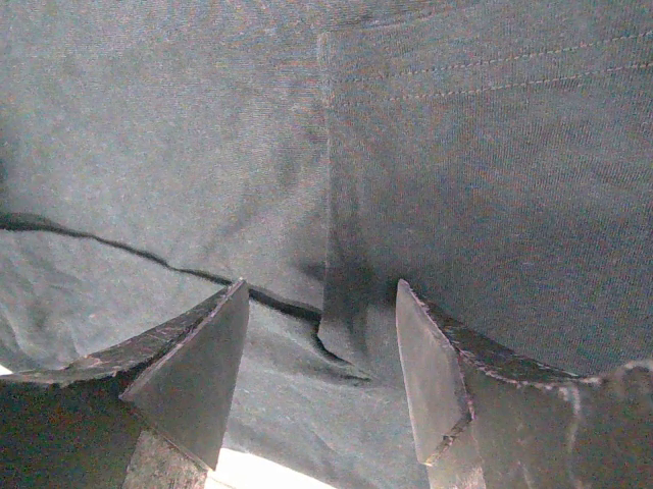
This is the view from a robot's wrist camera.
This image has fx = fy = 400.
I'd like the distance from the camera to the surface at (11, 101).
A. 1.9 inches
B. 7.4 inches
C. 3.7 inches
B
I'd like the distance from the camera to the surface at (172, 213).
A. 19.4 inches
B. 7.1 inches
C. 11.7 inches
B
I'd like the distance from the camera to the surface at (479, 46).
A. 8.4 inches
B. 4.2 inches
B
I'd like the distance from the camera to the surface at (112, 107).
A. 3.8 inches
B. 6.5 inches
B
